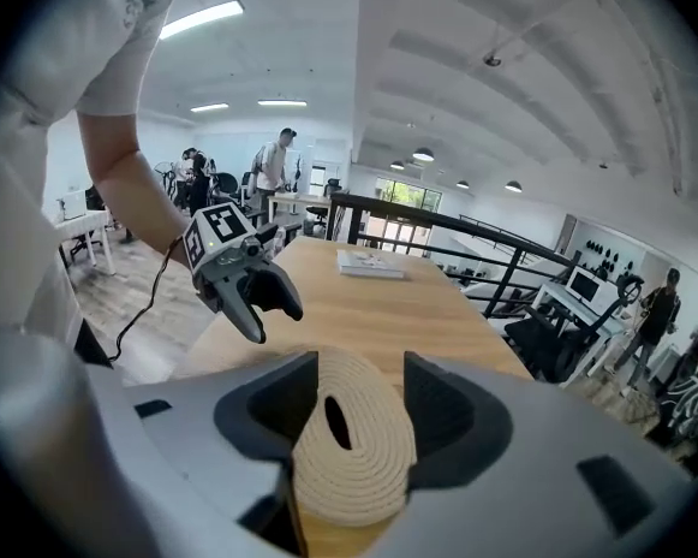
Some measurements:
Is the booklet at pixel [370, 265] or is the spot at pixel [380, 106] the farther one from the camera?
spot at pixel [380, 106]
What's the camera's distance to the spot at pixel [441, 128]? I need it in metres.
3.72
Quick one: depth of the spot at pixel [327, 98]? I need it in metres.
3.50
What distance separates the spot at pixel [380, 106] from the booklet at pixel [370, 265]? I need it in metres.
5.26
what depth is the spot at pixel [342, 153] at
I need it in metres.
4.73
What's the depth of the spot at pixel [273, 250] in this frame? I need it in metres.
1.52
